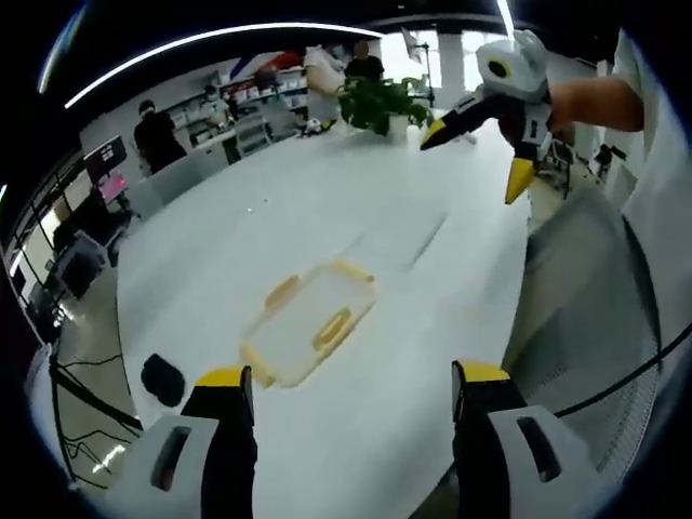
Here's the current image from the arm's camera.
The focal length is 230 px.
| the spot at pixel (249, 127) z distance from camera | 2.311 meters |
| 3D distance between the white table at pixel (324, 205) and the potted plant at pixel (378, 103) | 0.491 meters |
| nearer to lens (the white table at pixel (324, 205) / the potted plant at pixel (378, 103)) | the white table |
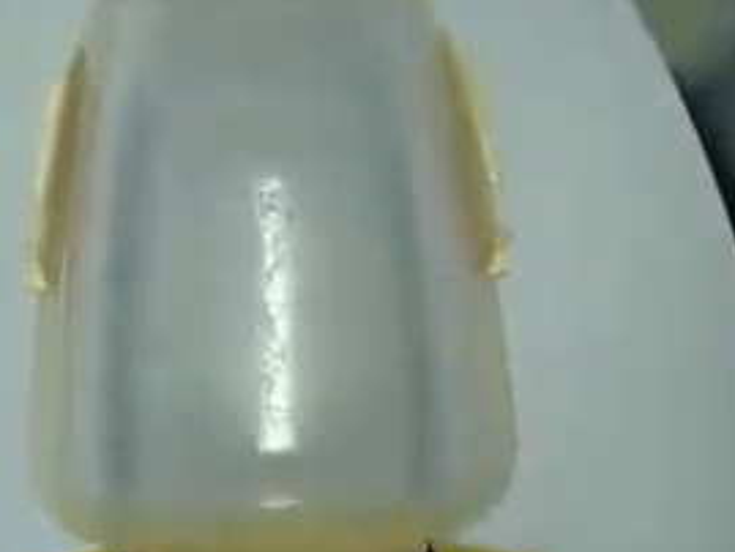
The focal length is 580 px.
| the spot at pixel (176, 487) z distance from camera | 0.158 meters |
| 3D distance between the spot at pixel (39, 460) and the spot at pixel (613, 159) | 0.267 meters |
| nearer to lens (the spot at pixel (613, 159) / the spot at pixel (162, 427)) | the spot at pixel (162, 427) |
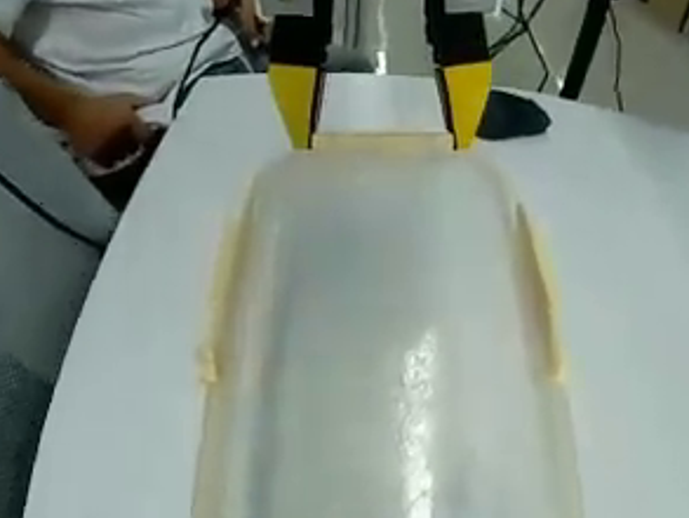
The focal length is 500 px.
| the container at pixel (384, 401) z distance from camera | 0.178 meters |
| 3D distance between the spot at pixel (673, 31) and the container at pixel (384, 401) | 5.040 meters |
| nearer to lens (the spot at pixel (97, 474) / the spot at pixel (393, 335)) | the spot at pixel (393, 335) |
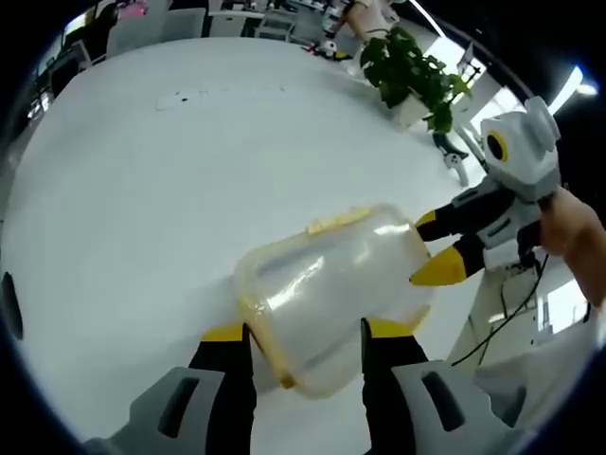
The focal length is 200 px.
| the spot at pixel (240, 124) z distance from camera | 0.264 meters |
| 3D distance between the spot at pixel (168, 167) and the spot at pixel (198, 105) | 0.146 meters |
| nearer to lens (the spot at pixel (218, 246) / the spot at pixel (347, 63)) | the spot at pixel (218, 246) |
